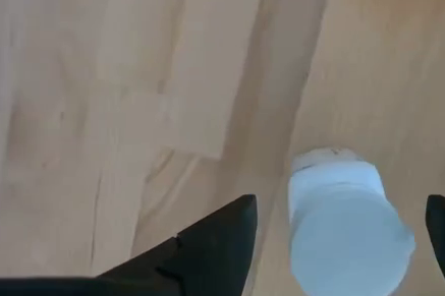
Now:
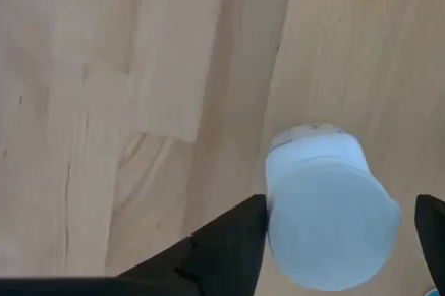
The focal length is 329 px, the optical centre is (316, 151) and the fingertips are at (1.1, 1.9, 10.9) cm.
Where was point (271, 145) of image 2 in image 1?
[293, 168]
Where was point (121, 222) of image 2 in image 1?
[146, 232]
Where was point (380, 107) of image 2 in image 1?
[399, 138]
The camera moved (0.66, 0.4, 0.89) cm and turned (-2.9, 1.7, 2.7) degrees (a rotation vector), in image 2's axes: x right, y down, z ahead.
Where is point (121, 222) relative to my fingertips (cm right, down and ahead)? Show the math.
In image 1: (146, 232)
Lens distortion: small
With the camera's turn undone = (146, 232) rotated by (2.9, -1.7, -2.7) degrees = (139, 224)
Parallax in x = 139 − 121 = 18 px
Pixels from centre = 139 − 316 = -177 px
Depth = (focal length × move right − pixels from centre × move ahead) / parallax = (329 × 0.66 − (-177) × 0.89) / 18 = (217.14 − (-157.53)) / 18 = 374.67 / 18 = 20.8 cm
Right of the camera = (x − centre x) × depth / focal length = (121 − 316) × 20.8 / 329 = -12.3 cm
Down from the camera = (y − centre y) × depth / focal length = (222 − 151) × 20.8 / 329 = 4.5 cm
Offset = (right, down, depth) − fingertips = (-12.3, 4.5, 20.8) − (1.1, 1.9, 10.9) = (-13.4, 2.6, 9.9) cm
Between the fingers? no
